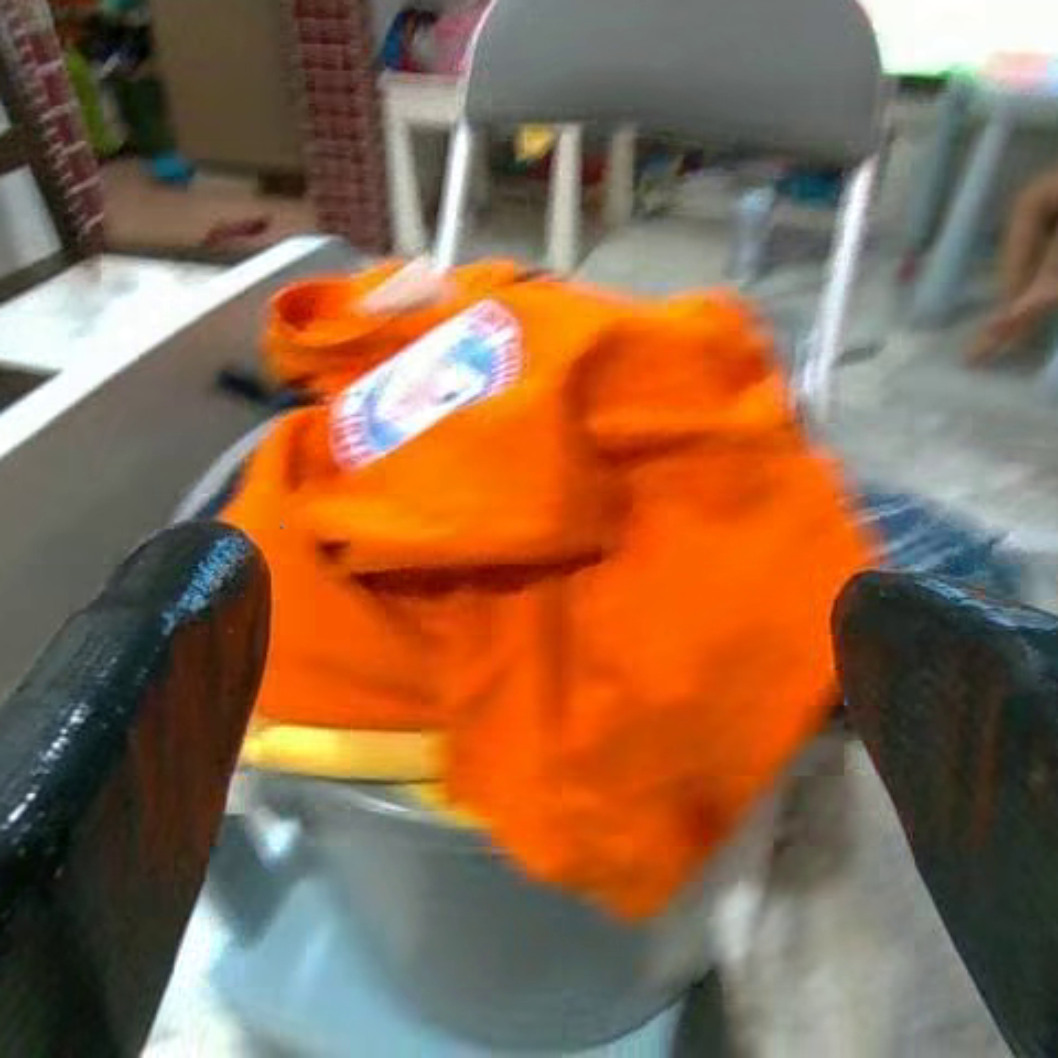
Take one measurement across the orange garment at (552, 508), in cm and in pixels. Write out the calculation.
True span ≈ 18.4 cm
Endpoints: (482, 819), (601, 292)
Span in the image = √((601 - 482)² + (819 - 292)²) = 540 px
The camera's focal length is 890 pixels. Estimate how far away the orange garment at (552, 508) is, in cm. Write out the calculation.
Distance from the camera = focal length · true span / span in the image = 890 · 18.4 / 540 = 30.3 cm
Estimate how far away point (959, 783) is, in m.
0.079
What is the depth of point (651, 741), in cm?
26.6
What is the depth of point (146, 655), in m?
0.070
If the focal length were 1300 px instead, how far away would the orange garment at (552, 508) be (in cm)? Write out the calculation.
Distance from the camera = focal length · true span / span in the image = 1300 · 18.4 / 540 = 44.3 cm
